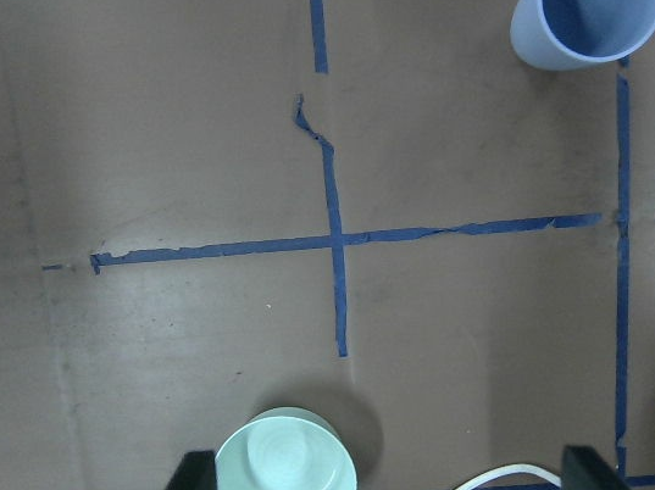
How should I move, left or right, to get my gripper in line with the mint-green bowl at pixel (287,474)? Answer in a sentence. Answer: To reach the mint-green bowl at pixel (287,474), the hand has to go left.
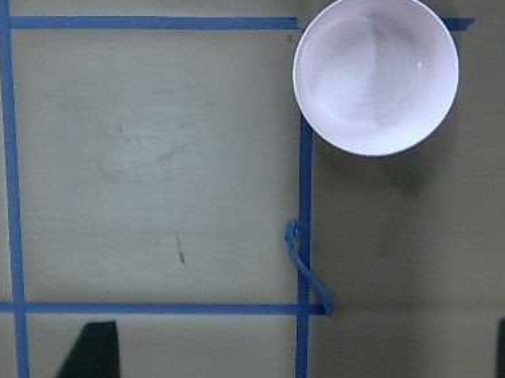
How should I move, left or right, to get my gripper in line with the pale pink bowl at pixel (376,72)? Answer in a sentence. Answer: To reach the pale pink bowl at pixel (376,72), the hand has to go right.
